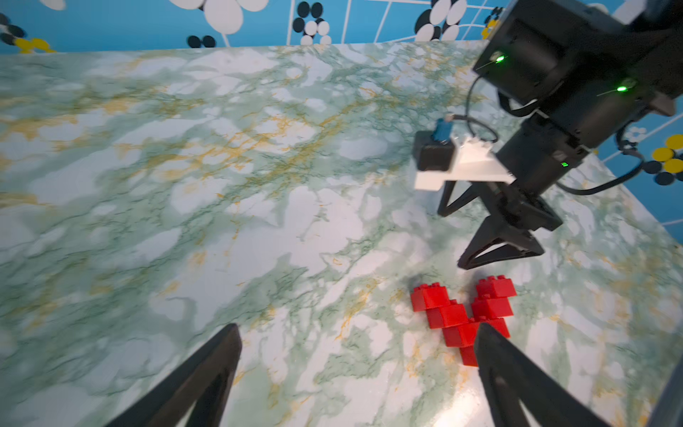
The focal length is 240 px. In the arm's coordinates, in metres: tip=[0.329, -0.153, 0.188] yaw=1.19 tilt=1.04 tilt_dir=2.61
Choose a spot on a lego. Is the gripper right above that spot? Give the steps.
Lego: pixel (430, 297)
Where the gripper would land: (308, 350)
Error right in the picture ~ 0.127 m
Error up in the picture ~ 0.048 m
Picture right, in the arm's axes = (cos(yaw), sin(yaw)) = (cos(1.19), sin(1.19)) = (0.372, 0.928)
Picture up, in the arm's axes = (-sin(yaw), cos(yaw)) = (-0.928, 0.372)
Move = error right * picture right + error up * picture up = 0.127 * (0.372, 0.928) + 0.048 * (-0.928, 0.372) = (0.003, 0.136) m
New position = tip + move = (0.329, -0.153) + (0.003, 0.136) = (0.332, -0.017) m
Length of the move = sqrt(0.003**2 + 0.136**2) = 0.136 m
Lined up (within 0.02 m)? 0.136 >= 0.02, so no
